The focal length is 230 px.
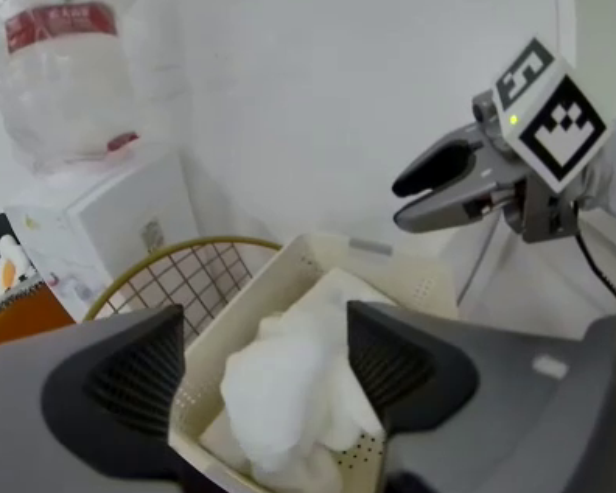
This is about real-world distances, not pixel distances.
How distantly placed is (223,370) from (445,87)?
24.65 inches

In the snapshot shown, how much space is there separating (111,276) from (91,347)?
0.344 meters

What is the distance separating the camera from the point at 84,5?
12.4 cm

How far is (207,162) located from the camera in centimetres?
46.6

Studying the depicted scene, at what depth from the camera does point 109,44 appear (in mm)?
204

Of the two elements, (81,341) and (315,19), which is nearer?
(81,341)

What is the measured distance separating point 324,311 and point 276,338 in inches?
2.81

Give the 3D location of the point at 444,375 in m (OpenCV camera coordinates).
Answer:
(0.032, 0.031, 0.051)

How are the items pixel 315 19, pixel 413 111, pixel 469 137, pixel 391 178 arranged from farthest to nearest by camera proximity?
pixel 391 178
pixel 413 111
pixel 315 19
pixel 469 137

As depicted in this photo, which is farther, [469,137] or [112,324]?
[469,137]

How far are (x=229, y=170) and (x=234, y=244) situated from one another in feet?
0.590

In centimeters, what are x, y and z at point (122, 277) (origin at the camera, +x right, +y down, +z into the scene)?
(-25.1, 5.5, 26.5)

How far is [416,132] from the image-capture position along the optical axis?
0.446 metres

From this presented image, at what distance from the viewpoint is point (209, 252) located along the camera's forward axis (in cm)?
40.1

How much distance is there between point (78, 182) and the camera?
253mm

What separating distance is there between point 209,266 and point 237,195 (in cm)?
20.0

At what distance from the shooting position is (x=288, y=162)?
0.478 meters

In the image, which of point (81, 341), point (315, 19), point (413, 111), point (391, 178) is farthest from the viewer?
point (391, 178)

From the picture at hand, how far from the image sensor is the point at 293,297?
42.2 cm

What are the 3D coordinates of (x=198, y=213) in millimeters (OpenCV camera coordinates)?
(-280, -77, 551)

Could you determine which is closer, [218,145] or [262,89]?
[262,89]

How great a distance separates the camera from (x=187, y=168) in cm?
47.2

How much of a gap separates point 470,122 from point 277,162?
1.462 feet
